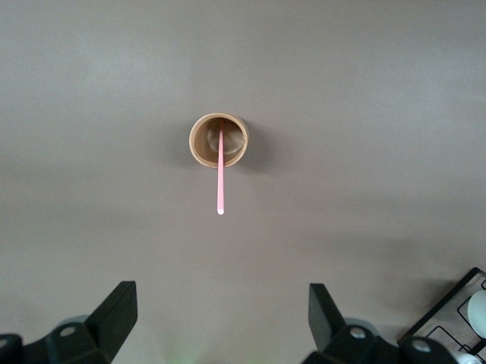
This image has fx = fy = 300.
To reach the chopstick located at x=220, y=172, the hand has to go left.
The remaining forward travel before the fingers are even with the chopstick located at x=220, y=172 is 0.261 m.
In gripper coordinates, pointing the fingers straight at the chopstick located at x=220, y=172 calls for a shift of 0.021 m to the left and 0.045 m up.
